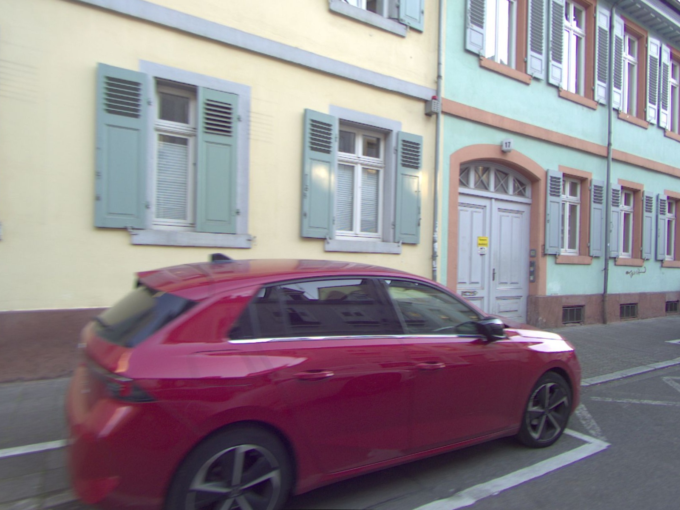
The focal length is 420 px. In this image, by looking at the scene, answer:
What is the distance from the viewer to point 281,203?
594cm

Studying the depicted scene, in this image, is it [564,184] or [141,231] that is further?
[564,184]

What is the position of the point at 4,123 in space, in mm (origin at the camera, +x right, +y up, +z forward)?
(-3452, 1297, 4221)

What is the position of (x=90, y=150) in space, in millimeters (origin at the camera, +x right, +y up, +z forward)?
(-2816, 1135, 4648)

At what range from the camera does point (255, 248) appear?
5.74 meters

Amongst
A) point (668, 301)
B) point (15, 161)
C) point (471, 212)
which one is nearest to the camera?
point (15, 161)

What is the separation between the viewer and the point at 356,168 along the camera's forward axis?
6.81m

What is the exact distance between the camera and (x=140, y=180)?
4884 mm

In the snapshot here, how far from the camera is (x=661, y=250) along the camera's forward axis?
1308cm

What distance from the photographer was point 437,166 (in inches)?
298

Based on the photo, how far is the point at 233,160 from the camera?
218 inches

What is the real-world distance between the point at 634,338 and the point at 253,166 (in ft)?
26.0

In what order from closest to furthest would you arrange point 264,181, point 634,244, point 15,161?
point 15,161 → point 264,181 → point 634,244

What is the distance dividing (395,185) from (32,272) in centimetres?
512

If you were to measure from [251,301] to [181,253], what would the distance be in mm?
3105

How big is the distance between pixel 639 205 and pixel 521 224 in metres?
4.75

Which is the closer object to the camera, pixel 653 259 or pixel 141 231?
pixel 141 231

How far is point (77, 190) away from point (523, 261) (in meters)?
8.45

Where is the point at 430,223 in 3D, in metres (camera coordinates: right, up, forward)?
(1.57, 0.52, 7.32)

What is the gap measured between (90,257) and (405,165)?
481cm

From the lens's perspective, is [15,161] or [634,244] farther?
[634,244]

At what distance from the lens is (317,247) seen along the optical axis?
6249mm

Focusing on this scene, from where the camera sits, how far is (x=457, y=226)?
26.8 ft
